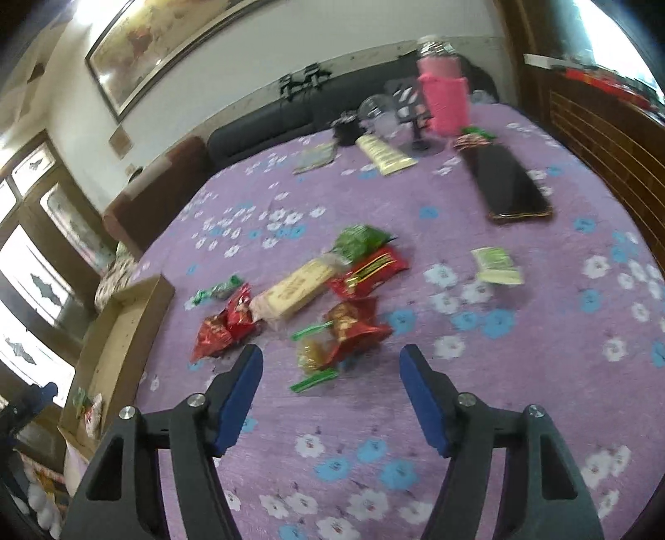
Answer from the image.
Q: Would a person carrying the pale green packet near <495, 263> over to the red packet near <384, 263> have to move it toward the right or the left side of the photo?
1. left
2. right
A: 1.
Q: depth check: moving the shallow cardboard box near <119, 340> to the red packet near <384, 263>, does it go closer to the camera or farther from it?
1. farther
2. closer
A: 2.
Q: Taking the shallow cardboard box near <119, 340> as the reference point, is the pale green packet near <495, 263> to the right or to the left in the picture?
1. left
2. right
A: 2.
